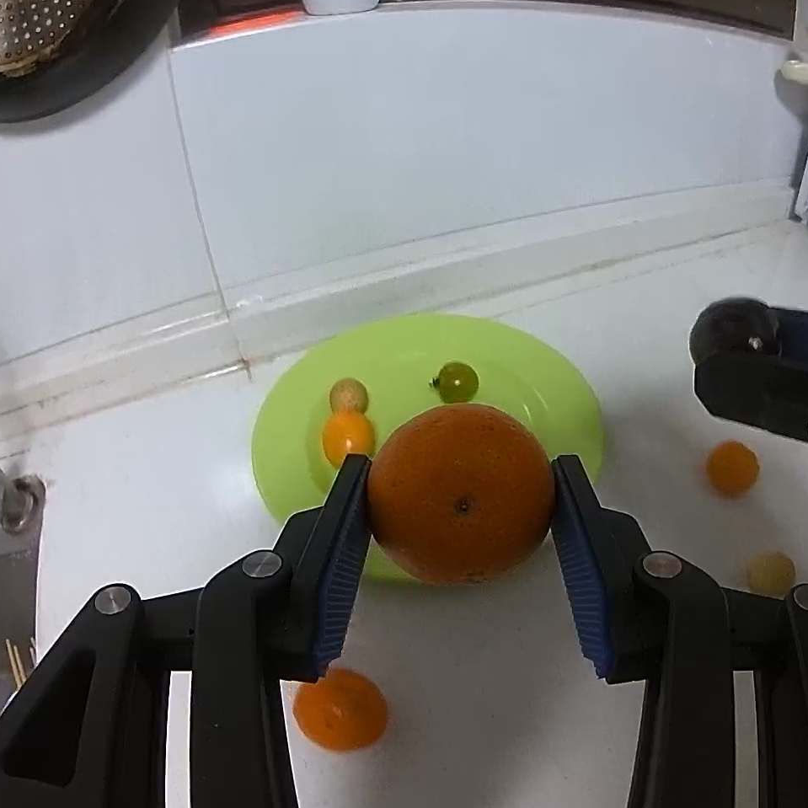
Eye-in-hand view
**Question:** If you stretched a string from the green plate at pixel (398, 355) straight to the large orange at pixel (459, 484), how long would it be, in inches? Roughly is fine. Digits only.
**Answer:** 11

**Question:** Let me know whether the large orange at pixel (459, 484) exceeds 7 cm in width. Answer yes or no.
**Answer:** No

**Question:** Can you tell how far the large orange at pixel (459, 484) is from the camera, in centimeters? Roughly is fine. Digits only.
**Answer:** 10

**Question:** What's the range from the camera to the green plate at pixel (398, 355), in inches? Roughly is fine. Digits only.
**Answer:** 15

